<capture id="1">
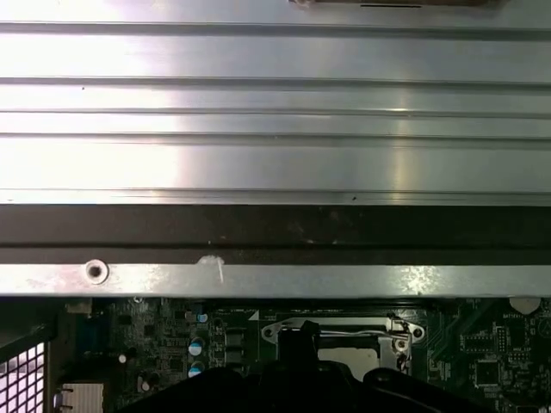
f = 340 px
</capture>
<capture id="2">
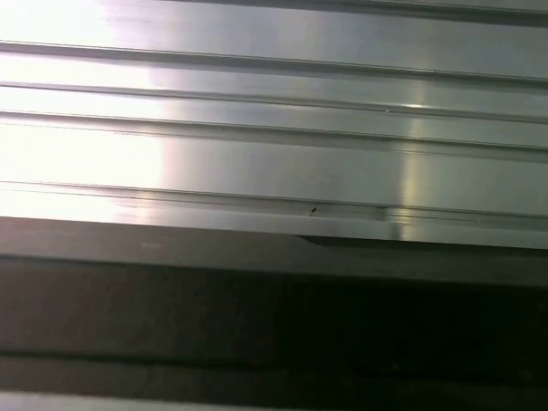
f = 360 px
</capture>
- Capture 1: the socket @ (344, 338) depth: 8.3 inches
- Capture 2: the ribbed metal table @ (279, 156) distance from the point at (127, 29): 4.3 inches
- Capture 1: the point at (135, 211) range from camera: 2.6 inches
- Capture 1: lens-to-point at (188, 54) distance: 9.2 inches
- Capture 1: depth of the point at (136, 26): 9.3 inches
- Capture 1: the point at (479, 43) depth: 9.4 inches
